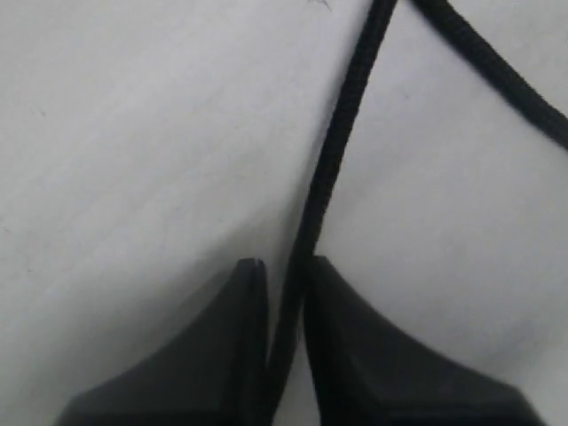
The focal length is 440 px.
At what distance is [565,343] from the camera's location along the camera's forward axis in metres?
0.14

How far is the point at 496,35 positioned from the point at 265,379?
0.400 feet

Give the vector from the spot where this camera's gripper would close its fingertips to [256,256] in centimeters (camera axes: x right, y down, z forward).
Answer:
(-0.9, -1.3, 0.9)

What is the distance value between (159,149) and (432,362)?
0.298ft

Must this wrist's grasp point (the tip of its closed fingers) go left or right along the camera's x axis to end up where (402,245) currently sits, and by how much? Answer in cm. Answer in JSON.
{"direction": "right", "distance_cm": 3.4}

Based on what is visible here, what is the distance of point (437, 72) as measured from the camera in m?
0.13

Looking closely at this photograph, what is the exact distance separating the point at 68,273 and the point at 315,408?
0.08 metres

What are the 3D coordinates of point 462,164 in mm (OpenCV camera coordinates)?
(54, -9, 132)

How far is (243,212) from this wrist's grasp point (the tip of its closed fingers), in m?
0.03

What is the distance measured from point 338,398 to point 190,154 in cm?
7.6

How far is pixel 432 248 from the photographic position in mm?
132

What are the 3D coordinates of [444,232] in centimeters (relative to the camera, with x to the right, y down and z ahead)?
(4.9, 1.2, 13.2)

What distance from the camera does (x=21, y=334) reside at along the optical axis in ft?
0.41

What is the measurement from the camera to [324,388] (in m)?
0.10

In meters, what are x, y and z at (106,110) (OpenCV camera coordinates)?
(-0.050, -0.023, 0.124)

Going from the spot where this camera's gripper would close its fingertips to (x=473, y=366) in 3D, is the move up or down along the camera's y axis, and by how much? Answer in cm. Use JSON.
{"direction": "down", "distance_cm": 2.1}

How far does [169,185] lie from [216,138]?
0.75 inches

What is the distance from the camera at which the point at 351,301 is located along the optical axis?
91 mm

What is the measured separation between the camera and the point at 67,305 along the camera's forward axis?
0.412ft

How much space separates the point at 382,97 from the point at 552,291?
0.08 meters

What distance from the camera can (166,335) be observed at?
5.04 inches

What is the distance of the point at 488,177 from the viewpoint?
0.434 feet
